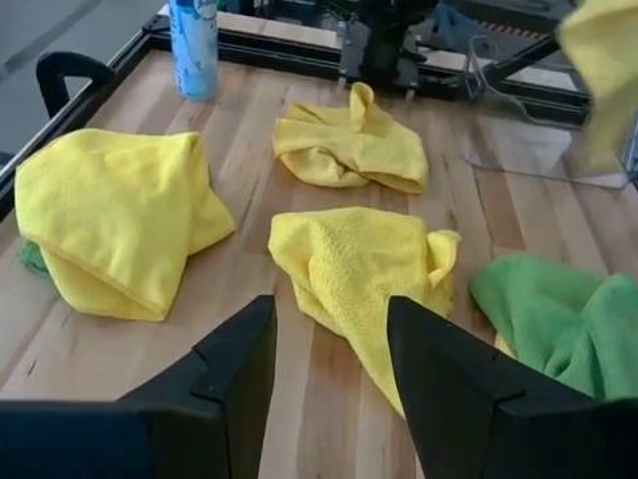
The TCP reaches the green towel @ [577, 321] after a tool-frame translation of 8.6 in to the right, 4.9 in down and 8.4 in forward.
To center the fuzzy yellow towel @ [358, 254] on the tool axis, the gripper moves 1.6 in to the right and 3.1 in down.
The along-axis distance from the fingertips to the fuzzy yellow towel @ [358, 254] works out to 9.5 in.
